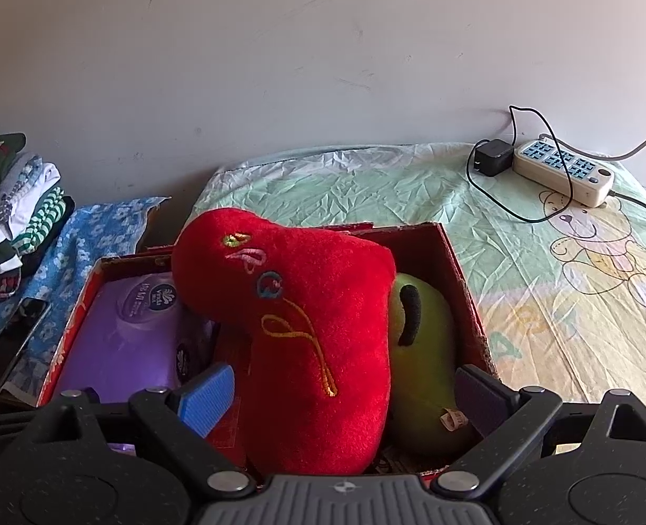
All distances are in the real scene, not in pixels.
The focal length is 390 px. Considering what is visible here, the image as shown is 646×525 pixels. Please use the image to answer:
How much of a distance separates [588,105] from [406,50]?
0.346 m

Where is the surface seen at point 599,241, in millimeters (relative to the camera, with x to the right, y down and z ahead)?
(363, -30, 423)

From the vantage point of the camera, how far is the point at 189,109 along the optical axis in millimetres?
608

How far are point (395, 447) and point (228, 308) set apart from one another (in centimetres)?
12.9

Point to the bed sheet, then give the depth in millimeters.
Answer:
(609, 308), 344 millimeters

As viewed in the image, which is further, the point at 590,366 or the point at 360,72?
the point at 360,72

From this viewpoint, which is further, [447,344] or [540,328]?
[540,328]

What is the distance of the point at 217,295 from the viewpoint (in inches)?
8.83

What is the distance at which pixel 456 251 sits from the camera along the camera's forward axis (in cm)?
44.0

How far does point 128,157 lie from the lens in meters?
0.664

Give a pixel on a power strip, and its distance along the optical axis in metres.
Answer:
(564, 177), 0.487 metres

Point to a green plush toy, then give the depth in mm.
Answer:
[425,350], 221 mm

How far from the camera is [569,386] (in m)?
0.290

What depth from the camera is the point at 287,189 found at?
579mm

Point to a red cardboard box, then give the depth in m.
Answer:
(456, 266), 0.246 m

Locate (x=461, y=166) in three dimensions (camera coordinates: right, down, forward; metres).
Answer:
(0.215, -0.152, 0.575)

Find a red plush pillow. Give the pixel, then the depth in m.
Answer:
(314, 329), 0.186 m

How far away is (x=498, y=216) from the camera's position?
482mm

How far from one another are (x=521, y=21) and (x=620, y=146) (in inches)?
12.81

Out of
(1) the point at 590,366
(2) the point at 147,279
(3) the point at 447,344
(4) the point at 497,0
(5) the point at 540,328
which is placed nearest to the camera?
(3) the point at 447,344

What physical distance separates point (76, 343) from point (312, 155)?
0.491 m

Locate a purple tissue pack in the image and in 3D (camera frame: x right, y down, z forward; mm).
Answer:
(135,340), at (-119, 48, 225)

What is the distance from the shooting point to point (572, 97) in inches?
21.18
